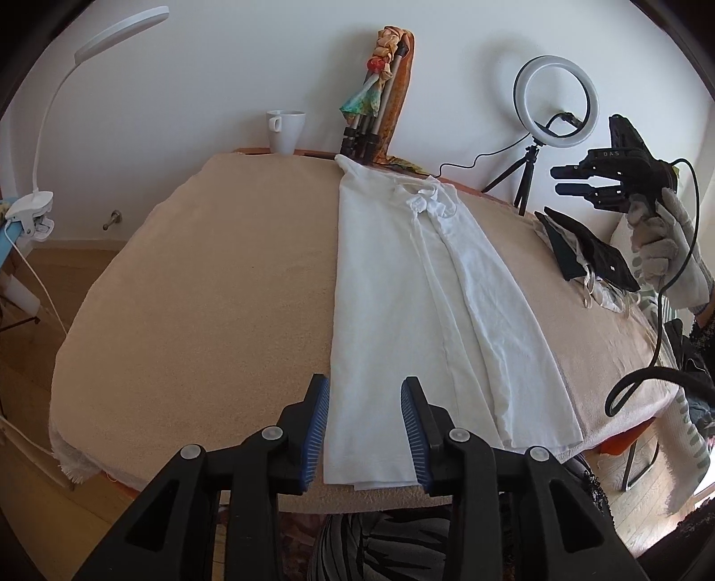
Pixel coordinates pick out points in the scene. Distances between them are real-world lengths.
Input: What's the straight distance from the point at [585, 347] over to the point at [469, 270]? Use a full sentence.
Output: The vector from the point at [585, 347] to the point at [469, 270] has a length of 0.205 m.
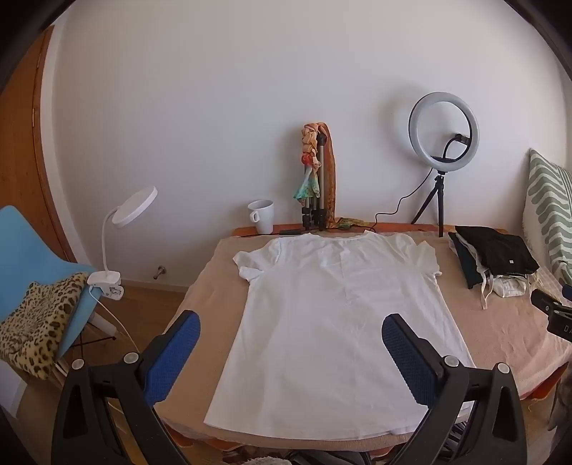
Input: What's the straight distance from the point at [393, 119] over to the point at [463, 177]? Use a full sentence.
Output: The vector from the point at [393, 119] to the point at [463, 177] has a length of 0.348 m.
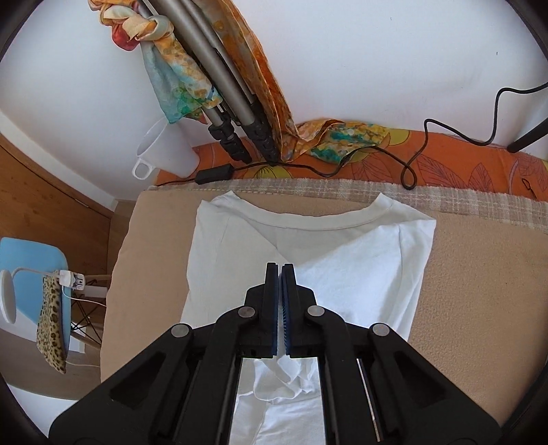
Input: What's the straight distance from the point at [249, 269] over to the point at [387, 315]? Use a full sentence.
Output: The vector from the point at [249, 269] to the point at [387, 315] has a length of 0.138 m.
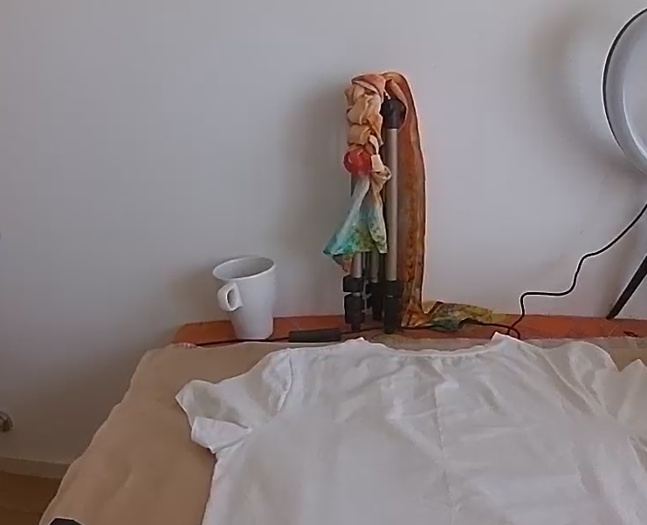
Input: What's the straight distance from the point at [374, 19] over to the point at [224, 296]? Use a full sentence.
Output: The vector from the point at [374, 19] to the point at [224, 296] has a length of 0.398 m.
